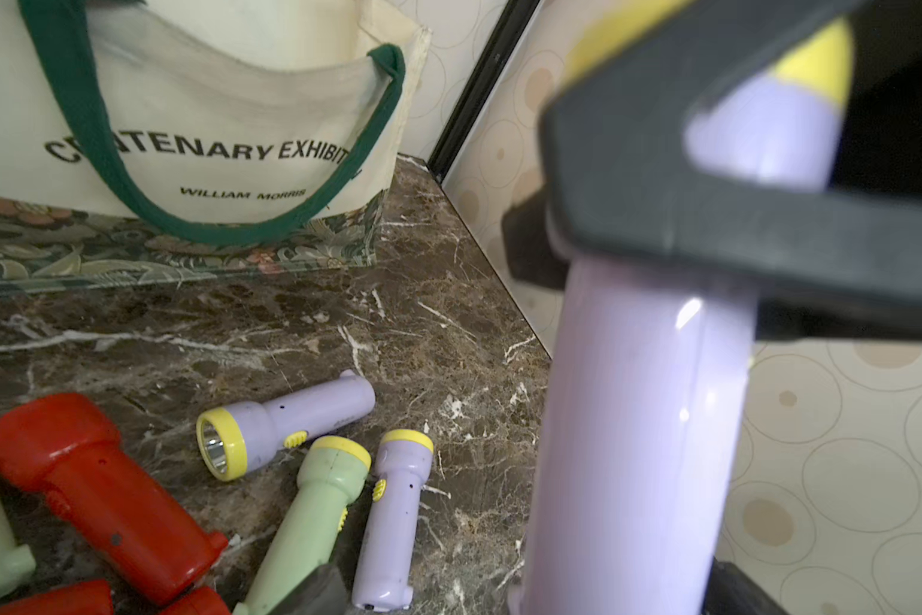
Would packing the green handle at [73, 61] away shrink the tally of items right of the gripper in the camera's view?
no
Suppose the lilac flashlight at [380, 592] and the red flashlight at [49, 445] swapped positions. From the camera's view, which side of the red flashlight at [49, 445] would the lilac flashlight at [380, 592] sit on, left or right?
left
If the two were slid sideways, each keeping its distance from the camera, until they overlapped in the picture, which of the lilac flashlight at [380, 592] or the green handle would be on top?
the green handle
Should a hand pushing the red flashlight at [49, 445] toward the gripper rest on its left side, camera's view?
yes
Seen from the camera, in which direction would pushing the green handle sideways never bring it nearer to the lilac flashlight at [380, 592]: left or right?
left
